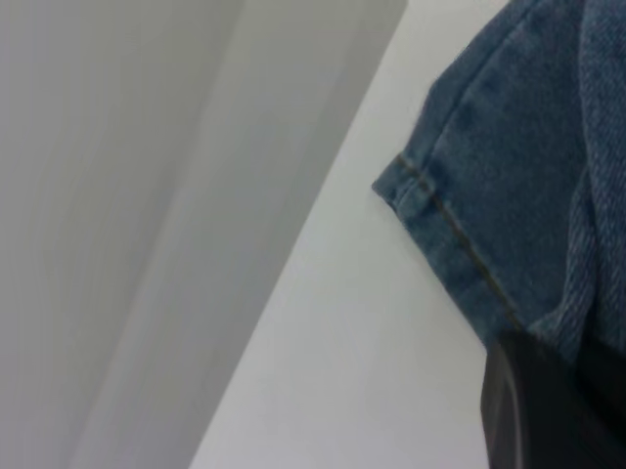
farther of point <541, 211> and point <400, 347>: point <400, 347>
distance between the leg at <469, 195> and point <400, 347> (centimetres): 6
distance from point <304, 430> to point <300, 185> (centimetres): 10
